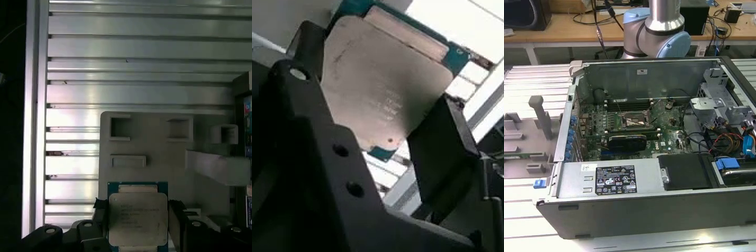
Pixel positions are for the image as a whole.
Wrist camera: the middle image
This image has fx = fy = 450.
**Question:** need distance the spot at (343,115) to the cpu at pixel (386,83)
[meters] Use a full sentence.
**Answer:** The 3D distance between the spot at (343,115) and the cpu at pixel (386,83) comes to 0.019 m.

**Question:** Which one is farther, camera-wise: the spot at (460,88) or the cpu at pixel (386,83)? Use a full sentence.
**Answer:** Between the spot at (460,88) and the cpu at pixel (386,83), the object deeper in the scene is the spot at (460,88).

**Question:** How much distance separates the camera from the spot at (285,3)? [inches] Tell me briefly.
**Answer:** The spot at (285,3) is at a depth of 12.8 in.

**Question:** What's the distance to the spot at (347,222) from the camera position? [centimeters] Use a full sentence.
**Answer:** The range from the camera to the spot at (347,222) is 7.2 cm.

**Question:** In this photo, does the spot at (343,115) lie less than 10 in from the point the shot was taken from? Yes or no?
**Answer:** yes

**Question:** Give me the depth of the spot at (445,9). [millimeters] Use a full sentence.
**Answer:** From where the picture was taken, the spot at (445,9) is about 336 mm away.

